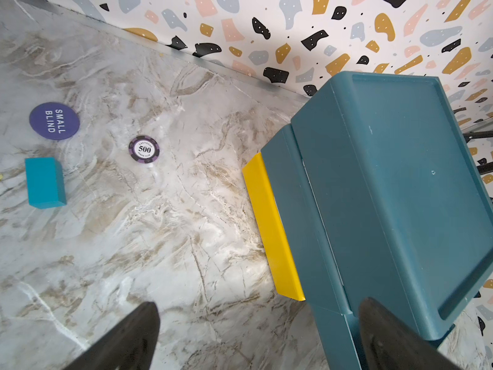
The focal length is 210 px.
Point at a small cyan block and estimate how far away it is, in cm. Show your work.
Position in the image: (46, 195)
Opposite edges: (43, 158), (48, 208)
Apparent size = sqrt((48 - 43)^2 + (208 - 158)^2) = 50 px
Actual size: about 5.4 cm
Distance from the camera = focal length * actual size / apparent size = 210 * 5.4 / 50 = 22.7 cm
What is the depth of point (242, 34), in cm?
36.5
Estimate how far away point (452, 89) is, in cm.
50.7
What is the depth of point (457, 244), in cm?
19.0
